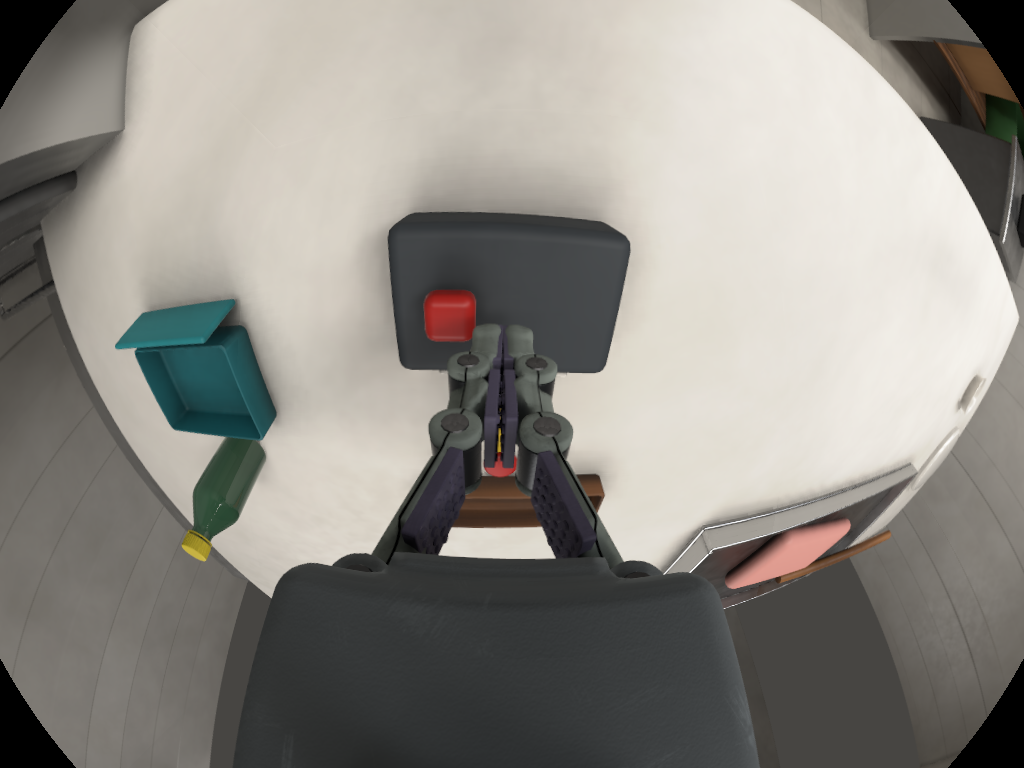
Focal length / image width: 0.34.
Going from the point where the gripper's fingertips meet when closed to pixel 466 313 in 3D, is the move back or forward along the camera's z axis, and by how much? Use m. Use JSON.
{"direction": "forward", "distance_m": 0.025}

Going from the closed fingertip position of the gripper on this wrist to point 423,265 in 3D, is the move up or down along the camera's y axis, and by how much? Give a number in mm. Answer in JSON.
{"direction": "up", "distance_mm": 54}

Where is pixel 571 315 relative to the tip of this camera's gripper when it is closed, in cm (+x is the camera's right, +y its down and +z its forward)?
(3.7, -3.1, 4.9)

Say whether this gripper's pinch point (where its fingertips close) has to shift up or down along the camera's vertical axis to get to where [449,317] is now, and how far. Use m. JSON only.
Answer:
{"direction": "up", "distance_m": 0.025}

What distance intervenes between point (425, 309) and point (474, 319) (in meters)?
0.025

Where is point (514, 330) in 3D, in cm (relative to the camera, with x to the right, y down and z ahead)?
(0.1, -2.2, 14.0)

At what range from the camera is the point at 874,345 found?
273 mm

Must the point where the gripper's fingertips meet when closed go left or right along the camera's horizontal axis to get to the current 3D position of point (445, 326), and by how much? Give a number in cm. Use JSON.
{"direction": "left", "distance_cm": 2.8}

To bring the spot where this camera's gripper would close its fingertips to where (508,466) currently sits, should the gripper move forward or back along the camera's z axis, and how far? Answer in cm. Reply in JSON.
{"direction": "back", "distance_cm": 3.0}

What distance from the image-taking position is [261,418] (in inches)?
9.90

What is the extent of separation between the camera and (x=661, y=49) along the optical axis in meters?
0.131

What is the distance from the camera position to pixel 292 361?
25.0cm

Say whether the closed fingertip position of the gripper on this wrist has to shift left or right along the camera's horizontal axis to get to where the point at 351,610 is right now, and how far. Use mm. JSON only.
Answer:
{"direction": "left", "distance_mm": 19}

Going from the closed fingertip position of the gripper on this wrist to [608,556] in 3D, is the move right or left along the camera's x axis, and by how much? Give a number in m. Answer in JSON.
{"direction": "right", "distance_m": 0.026}

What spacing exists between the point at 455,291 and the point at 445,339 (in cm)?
2.5

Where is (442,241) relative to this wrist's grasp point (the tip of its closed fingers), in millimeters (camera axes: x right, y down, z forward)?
(-30, -64, 21)

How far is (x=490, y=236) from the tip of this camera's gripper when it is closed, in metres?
0.070

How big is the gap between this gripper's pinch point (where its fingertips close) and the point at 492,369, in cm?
2.2

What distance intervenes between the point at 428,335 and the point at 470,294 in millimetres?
30

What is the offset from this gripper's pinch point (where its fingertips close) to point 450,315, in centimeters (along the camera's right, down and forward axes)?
(-2.5, -2.6, 2.5)
